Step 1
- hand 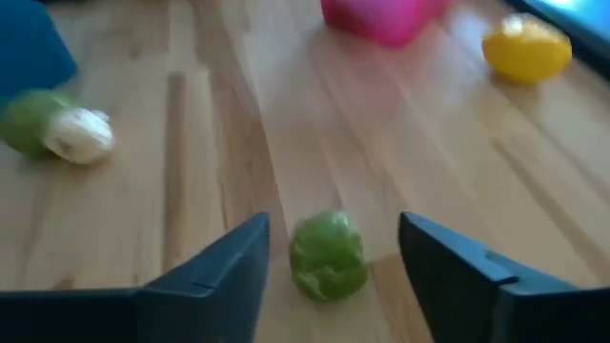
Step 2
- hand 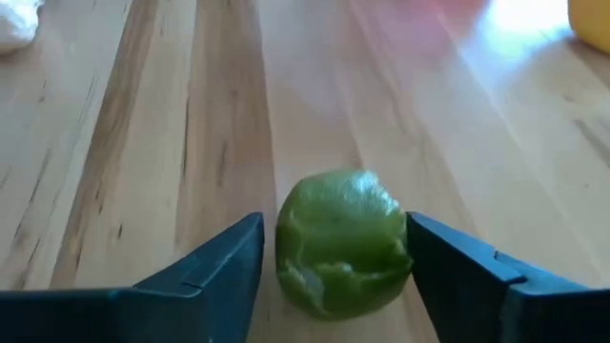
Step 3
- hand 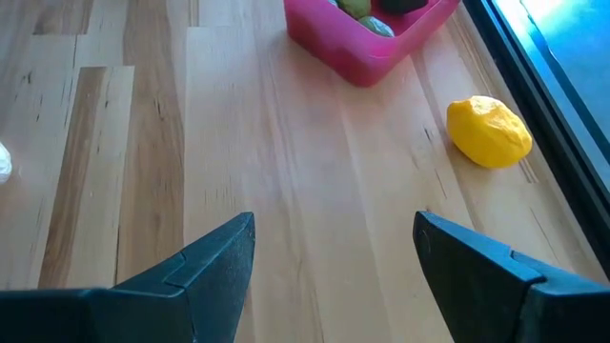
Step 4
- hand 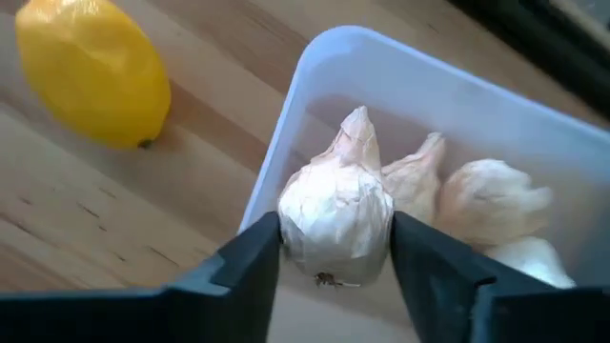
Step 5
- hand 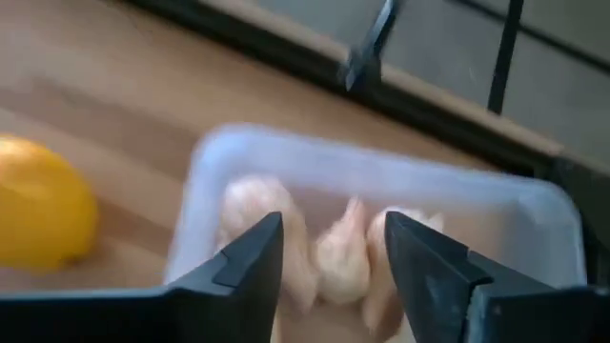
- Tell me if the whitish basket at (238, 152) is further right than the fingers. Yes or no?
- No
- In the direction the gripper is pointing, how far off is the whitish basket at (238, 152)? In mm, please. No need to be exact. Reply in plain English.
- About 36 mm along the axis.
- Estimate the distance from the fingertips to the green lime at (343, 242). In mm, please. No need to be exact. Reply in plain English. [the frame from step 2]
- 20 mm from the fingertips.
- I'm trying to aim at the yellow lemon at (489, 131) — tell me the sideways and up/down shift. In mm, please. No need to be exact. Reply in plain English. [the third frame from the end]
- Move the gripper 127 mm to the right and 2 mm up.
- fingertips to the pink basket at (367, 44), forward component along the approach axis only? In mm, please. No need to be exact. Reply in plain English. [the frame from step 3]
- 166 mm from the fingertips.
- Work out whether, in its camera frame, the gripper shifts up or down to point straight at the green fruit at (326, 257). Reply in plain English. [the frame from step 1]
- In the picture, down.
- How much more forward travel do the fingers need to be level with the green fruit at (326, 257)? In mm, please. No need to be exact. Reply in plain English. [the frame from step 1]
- 41 mm more.
